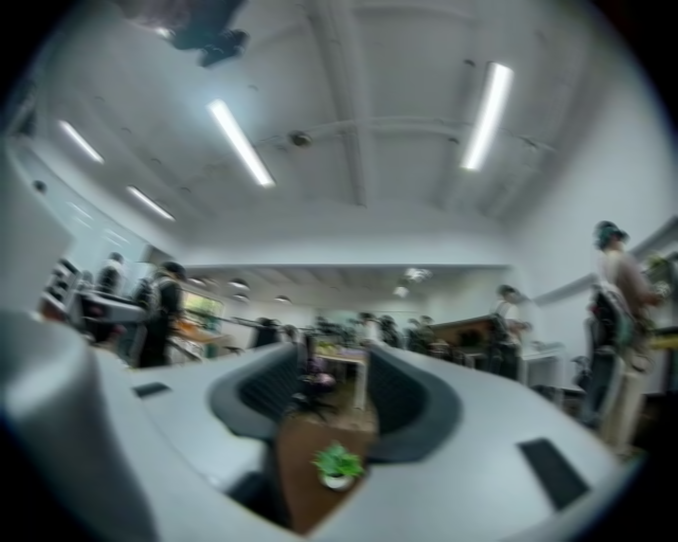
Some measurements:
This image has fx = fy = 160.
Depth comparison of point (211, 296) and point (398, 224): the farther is point (211, 296).
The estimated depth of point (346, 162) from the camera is 2.19 m.
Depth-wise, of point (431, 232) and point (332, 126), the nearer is point (332, 126).
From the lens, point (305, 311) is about 5.45 m away.
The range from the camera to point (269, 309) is 5.65 m.
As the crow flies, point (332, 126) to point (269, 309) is 5.85 m.
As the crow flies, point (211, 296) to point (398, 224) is 7.23 m.
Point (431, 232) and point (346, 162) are 1.80 m apart.
